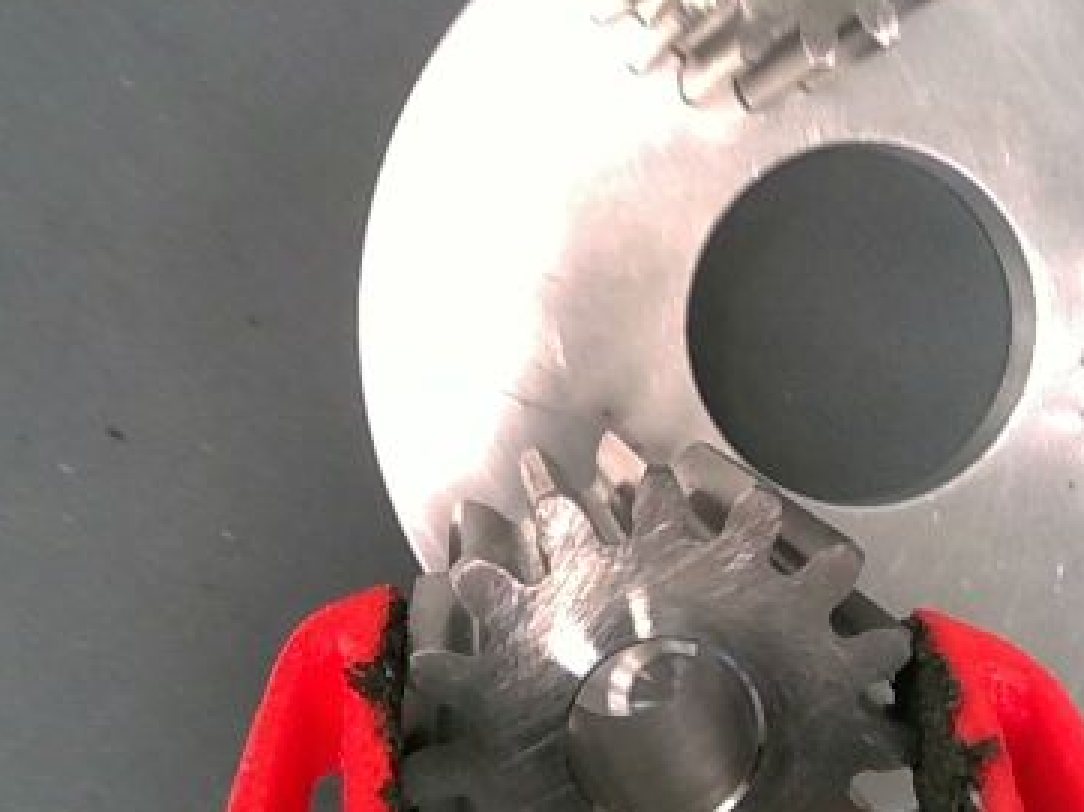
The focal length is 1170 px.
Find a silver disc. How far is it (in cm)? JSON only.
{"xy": [1073, 88], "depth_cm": 16.0}
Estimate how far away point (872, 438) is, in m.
0.17
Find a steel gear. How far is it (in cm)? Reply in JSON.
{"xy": [654, 702], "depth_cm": 9.0}
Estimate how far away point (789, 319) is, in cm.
16.3
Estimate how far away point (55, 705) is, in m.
0.15
